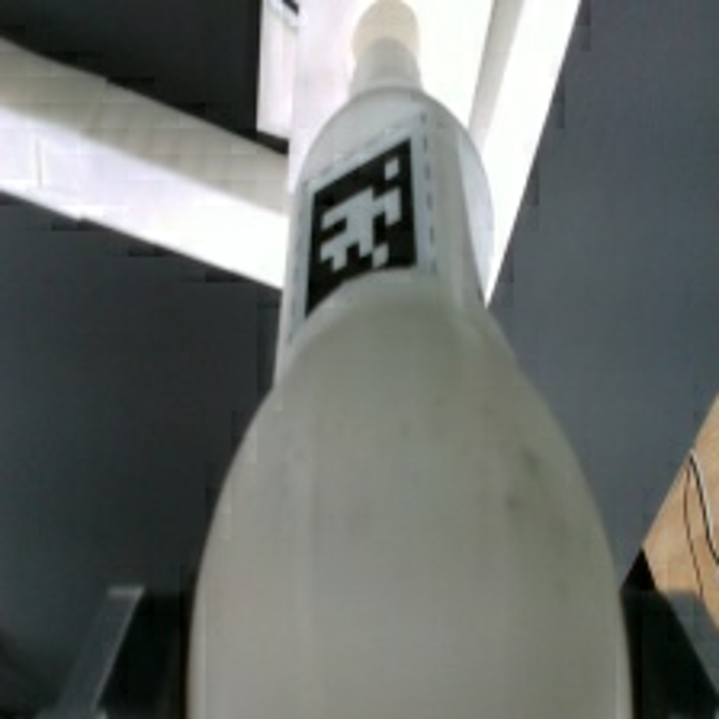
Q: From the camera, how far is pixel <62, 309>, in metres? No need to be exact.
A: 0.25 metres.
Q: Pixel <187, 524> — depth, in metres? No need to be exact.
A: 0.31 metres.
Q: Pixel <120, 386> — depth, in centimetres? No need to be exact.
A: 27 centimetres.
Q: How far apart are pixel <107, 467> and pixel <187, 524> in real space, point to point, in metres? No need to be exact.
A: 0.05 metres.
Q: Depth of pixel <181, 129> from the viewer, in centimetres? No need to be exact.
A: 21 centimetres.
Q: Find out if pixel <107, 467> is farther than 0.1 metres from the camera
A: Yes.
